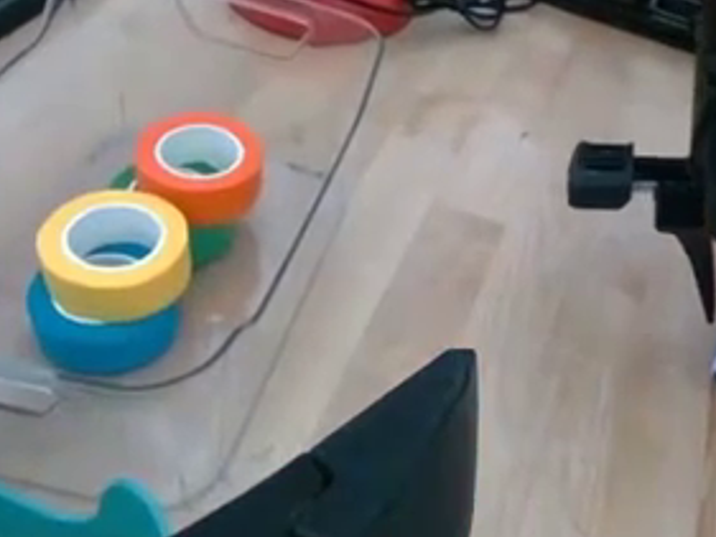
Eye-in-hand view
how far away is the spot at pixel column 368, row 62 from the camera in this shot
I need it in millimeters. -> 612 mm
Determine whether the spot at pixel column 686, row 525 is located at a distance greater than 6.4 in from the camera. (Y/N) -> Y
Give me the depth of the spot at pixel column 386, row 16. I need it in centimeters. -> 62.1 cm
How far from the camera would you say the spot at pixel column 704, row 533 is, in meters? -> 0.372 m
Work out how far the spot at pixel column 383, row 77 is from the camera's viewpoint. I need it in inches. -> 23.7 in
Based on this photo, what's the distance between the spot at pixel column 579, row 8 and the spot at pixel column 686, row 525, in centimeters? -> 47.2 cm
